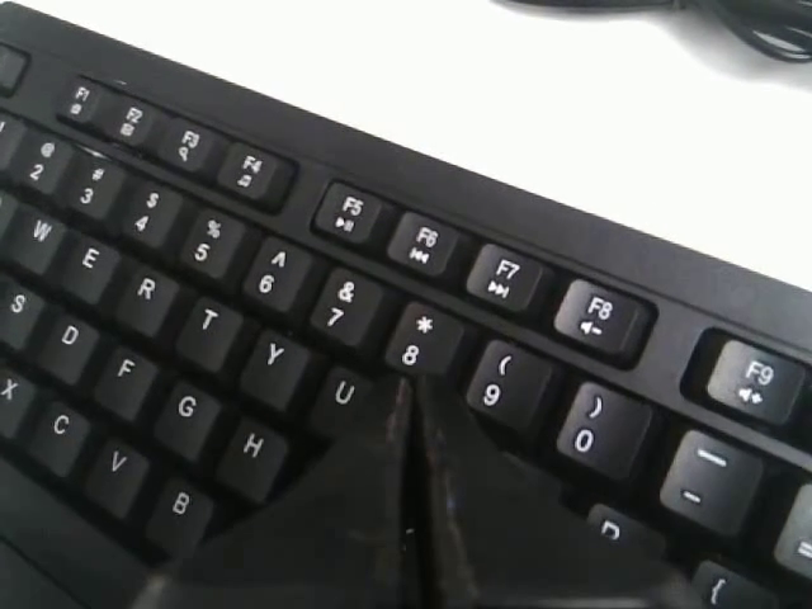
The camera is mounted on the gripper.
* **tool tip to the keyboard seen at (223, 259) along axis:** 4 cm
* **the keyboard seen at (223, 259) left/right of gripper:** Left
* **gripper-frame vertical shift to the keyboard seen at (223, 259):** 3 cm up
